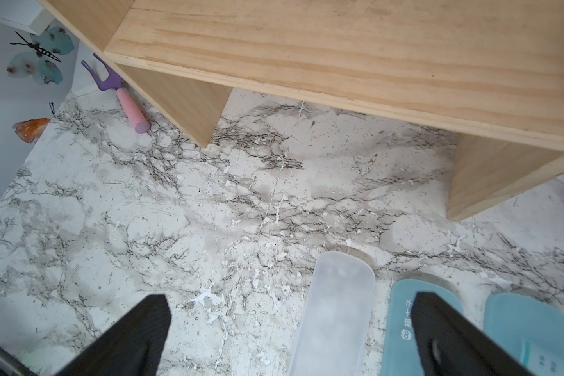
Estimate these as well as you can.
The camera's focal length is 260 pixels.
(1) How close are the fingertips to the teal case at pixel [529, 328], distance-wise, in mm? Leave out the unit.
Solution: 335
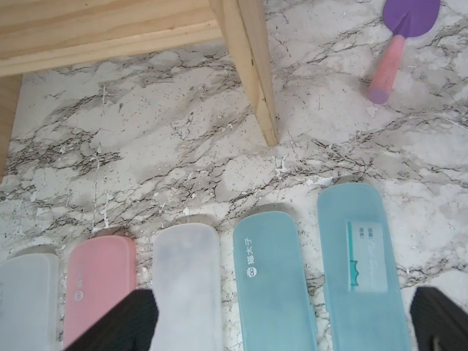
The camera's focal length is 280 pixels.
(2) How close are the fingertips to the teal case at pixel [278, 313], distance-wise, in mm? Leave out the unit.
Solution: 232
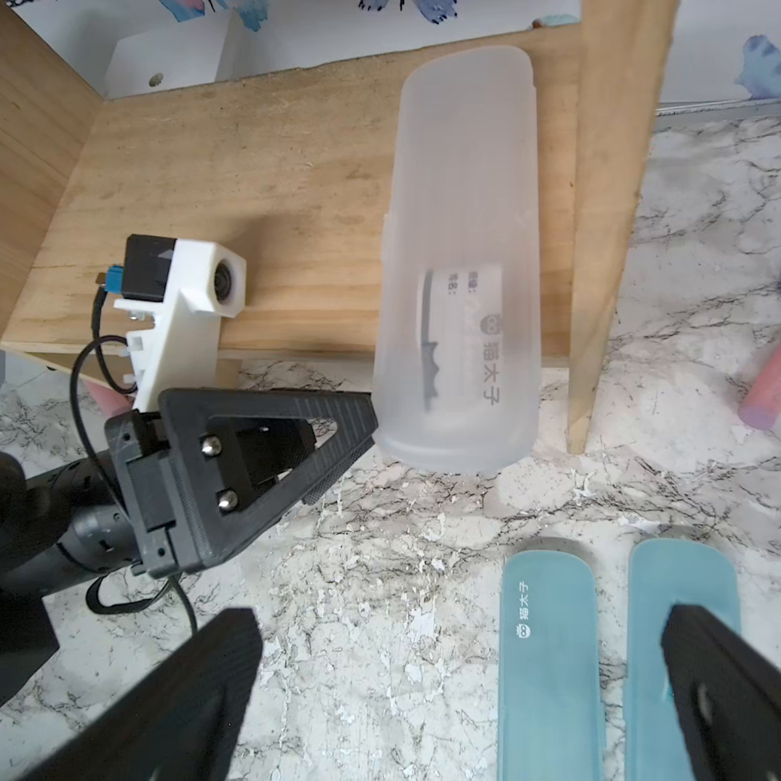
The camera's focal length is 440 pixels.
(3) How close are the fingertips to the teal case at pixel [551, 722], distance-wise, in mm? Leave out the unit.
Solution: 305
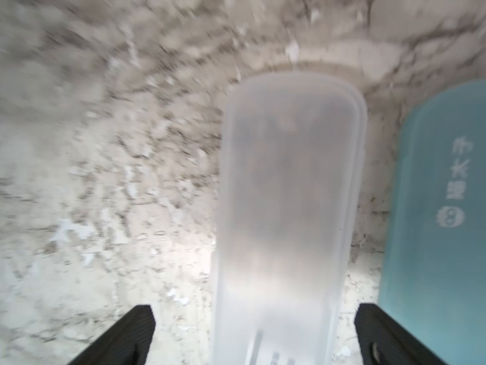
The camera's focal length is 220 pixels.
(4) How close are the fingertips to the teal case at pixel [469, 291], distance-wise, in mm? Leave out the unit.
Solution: 116
